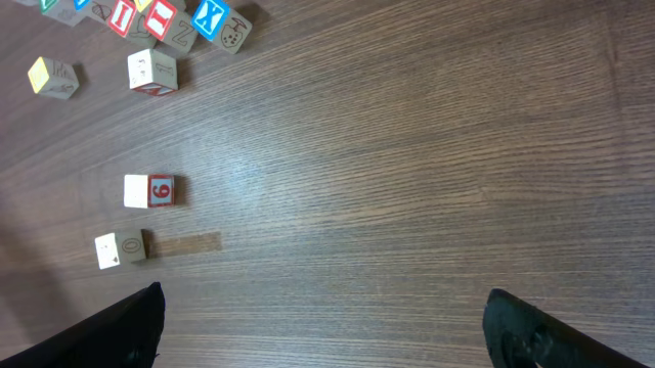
Q: After turning the printed photo 360 degrees, which side of the whitish animal cube located at (150, 65) is the cream wooden letter cube located at (51, 75) on, right or left?
[A] right
[B] left
A: [B] left
Q: If a detector's box for the whitish animal cube located at (150, 65) landed squarely on the cream wooden letter cube located at (51, 75), is the box displaced to the right or left of where it belongs?
[A] right
[B] left
A: [B] left
Q: If the camera panned right, would the airplane cube located at (148, 188)'s distance from the centre of the view grow?
[A] yes
[B] no
A: [A] yes
